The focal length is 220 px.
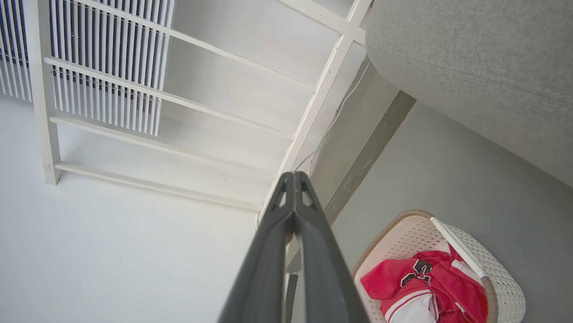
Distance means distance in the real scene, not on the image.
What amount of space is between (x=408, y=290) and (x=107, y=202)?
3.407 feet

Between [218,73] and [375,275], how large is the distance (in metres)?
0.89

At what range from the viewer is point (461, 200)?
459mm

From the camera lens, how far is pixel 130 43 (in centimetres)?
63.6

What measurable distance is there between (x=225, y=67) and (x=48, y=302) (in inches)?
42.88

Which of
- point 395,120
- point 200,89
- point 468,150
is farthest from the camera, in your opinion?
point 200,89

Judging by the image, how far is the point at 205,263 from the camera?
0.94 metres

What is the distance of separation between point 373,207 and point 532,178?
396mm

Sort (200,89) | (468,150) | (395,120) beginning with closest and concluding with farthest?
1. (468,150)
2. (395,120)
3. (200,89)

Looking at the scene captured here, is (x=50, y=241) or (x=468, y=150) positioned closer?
(x=468, y=150)

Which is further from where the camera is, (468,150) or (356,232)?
(356,232)

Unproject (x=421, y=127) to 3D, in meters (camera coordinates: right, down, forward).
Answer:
(0.379, -0.091, 0.609)

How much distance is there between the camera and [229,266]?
964 millimetres

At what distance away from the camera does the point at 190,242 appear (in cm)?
92.8

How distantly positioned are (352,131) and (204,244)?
0.77 m

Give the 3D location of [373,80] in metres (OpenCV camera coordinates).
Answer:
(0.309, -0.278, 0.766)

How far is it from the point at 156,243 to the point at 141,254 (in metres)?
0.06

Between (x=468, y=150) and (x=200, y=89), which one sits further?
(x=200, y=89)

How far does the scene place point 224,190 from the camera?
1014 millimetres

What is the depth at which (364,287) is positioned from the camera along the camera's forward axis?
1.617 feet

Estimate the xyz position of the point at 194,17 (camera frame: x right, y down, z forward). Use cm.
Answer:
(-33.5, -52.5, 79.5)

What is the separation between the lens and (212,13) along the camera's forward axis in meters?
0.80

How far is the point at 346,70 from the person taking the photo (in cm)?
90.3
